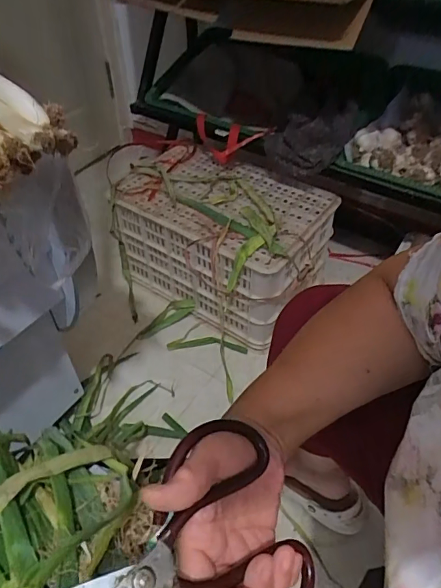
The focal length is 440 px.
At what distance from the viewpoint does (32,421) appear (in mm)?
860

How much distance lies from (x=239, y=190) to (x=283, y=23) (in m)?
0.38

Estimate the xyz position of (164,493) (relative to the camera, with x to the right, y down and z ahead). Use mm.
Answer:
(-33, 117, 257)

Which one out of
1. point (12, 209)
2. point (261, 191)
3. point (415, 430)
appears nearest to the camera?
point (415, 430)

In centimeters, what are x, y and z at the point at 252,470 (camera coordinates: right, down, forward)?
(2.2, 12.5, 31.2)

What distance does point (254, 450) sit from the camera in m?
0.32

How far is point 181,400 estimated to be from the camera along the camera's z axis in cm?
95.9

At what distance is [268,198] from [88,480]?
24.71 inches

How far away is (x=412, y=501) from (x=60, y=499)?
1.109ft

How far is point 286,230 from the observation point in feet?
2.81

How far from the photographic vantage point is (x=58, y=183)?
0.47 metres

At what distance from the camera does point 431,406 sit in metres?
0.32

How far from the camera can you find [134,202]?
35.73 inches

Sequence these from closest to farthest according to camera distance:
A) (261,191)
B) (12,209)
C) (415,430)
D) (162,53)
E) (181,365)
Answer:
(415,430) → (12,209) → (162,53) → (261,191) → (181,365)

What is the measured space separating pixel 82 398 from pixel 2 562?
528 mm

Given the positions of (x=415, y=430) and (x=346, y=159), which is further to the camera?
(x=346, y=159)

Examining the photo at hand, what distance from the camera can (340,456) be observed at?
519 mm

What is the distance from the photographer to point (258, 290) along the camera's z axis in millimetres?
885

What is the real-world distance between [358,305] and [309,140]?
495mm

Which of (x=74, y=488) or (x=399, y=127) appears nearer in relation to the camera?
(x=74, y=488)

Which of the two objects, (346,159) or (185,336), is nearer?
(346,159)

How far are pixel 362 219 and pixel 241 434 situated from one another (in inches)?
31.40

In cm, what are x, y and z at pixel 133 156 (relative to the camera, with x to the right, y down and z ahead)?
(-19.9, -31.3, 100.1)
